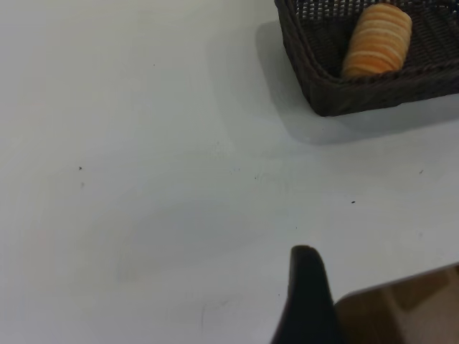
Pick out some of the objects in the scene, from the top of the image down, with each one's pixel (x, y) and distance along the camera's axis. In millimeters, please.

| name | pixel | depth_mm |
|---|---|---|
| dark brown wicker basket | [316, 34] | 573 |
| bread roll | [380, 40] | 483 |

